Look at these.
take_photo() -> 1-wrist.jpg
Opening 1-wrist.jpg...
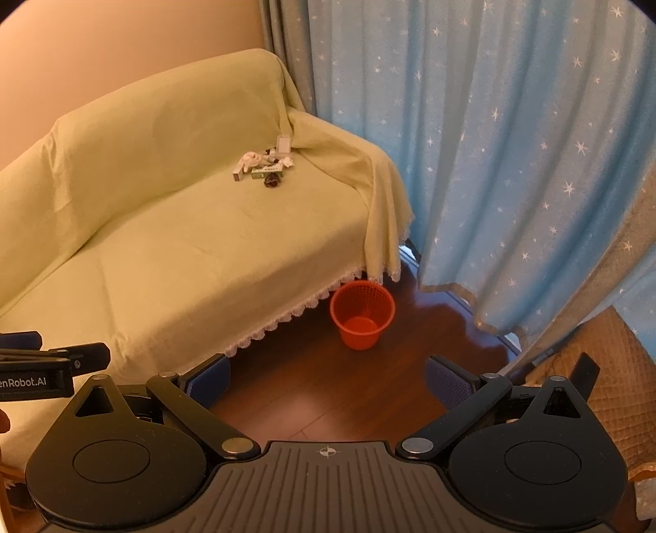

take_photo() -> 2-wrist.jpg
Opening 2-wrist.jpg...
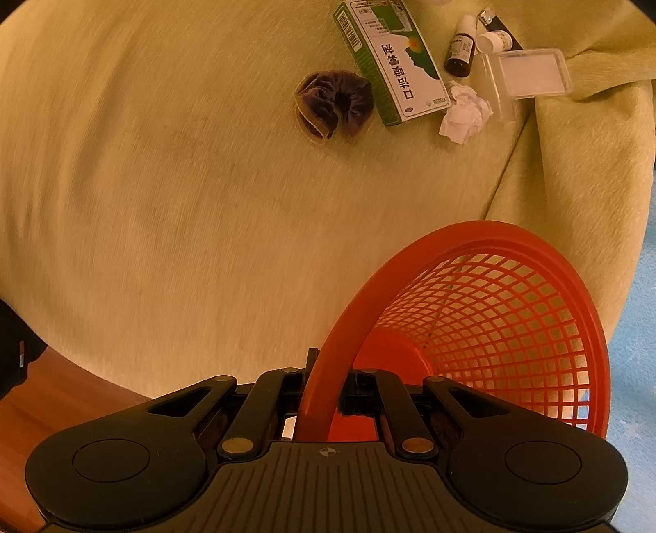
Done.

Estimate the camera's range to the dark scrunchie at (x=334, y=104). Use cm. About 22.9 centimetres
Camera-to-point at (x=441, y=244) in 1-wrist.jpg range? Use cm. About 85.6 centimetres
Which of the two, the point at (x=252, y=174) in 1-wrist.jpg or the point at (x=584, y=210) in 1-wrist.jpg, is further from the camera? The point at (x=252, y=174) in 1-wrist.jpg
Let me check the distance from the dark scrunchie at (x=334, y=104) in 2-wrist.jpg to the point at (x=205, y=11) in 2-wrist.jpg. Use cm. About 15.7 centimetres
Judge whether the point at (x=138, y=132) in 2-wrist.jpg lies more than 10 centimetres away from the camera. Yes
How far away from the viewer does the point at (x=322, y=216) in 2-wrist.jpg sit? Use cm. About 28.1 centimetres
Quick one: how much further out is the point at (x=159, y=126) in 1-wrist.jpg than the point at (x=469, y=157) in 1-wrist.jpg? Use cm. About 23.4 centimetres
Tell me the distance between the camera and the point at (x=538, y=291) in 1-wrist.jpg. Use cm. About 69.6 centimetres
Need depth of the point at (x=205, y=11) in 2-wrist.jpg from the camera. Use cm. About 20.1 centimetres
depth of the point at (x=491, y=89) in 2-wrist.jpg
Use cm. About 26.2 centimetres
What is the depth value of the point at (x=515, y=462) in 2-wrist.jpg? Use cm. About 4.5 centimetres
